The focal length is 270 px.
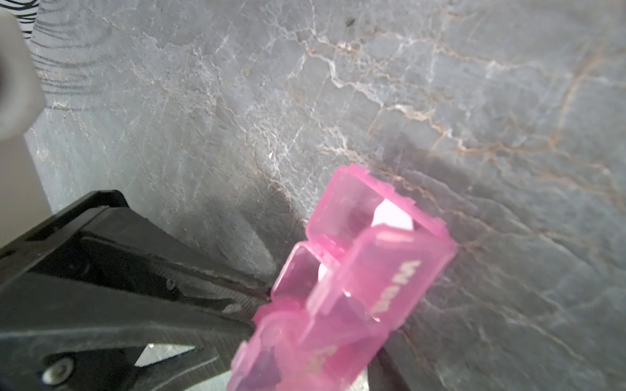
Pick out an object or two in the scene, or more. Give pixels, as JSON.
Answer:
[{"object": "pink pillbox", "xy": [359, 283]}]

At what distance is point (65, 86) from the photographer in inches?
10.47

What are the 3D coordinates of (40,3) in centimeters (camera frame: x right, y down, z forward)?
(-29.9, -19.6, 31.0)

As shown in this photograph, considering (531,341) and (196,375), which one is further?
(196,375)

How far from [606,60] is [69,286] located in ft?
0.553

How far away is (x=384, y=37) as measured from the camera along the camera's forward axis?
0.102 metres

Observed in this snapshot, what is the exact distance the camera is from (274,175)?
12.8 cm

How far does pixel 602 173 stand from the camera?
0.226 feet

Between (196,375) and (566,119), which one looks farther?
(196,375)

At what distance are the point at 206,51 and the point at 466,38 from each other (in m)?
0.134

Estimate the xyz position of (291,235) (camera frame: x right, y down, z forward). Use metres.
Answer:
(-0.010, 0.017, 0.121)

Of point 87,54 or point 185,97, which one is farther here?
point 87,54

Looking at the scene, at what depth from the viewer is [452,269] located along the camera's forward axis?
86 millimetres

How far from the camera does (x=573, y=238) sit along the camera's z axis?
7.1cm

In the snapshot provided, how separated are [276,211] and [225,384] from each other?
0.309ft

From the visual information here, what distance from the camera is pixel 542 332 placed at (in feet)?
0.241

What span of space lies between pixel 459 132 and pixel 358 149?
0.036 m

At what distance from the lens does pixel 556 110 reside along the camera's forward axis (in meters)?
0.074
